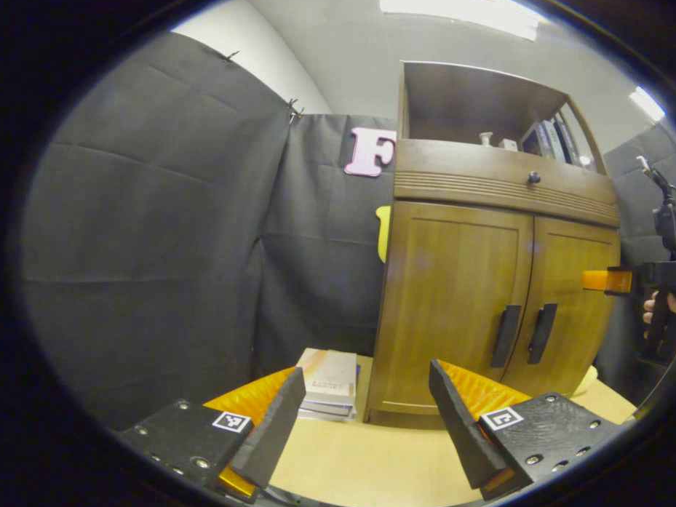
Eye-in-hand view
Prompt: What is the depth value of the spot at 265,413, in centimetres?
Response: 7.4 centimetres.

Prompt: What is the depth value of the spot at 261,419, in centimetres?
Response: 6.9 centimetres.

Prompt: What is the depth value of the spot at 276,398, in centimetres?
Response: 8.9 centimetres.

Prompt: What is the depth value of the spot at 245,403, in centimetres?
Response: 8.0 centimetres.

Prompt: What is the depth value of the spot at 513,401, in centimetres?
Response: 6.0 centimetres.

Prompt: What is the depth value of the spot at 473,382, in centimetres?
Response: 8.6 centimetres.

